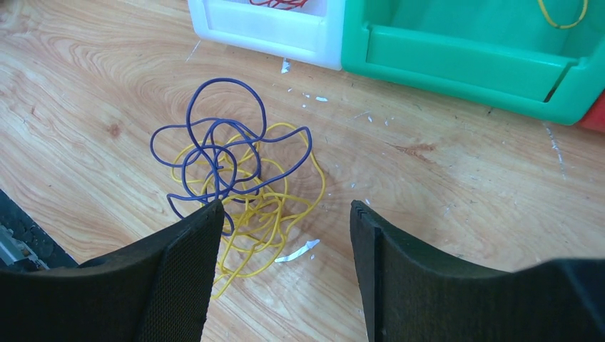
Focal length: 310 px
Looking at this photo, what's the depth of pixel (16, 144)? Approximately 0.329 metres.
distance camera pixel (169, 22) Approximately 0.288 metres.
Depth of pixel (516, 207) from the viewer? Approximately 0.166 metres.
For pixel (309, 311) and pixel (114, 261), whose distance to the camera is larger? Pixel (309, 311).
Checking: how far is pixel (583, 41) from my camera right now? Approximately 0.141 metres.
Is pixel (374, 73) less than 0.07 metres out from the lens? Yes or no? No.
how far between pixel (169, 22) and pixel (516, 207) Approximately 0.314 metres.
